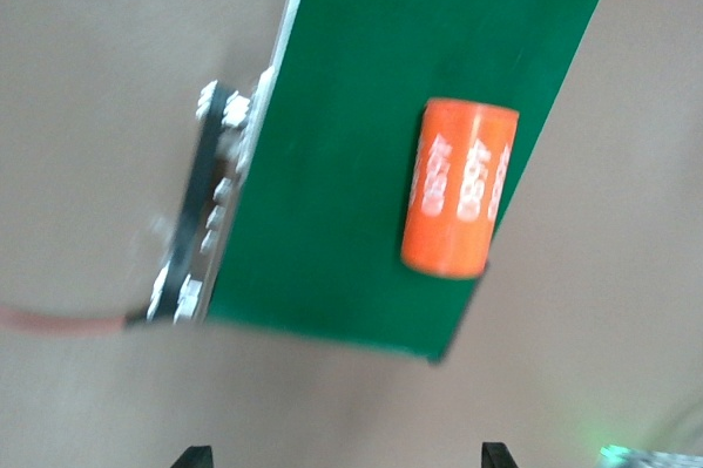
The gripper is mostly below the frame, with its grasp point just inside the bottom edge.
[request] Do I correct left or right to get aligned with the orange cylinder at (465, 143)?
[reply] right
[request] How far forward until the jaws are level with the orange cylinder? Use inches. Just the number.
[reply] 2.9
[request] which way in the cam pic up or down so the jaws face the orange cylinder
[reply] up
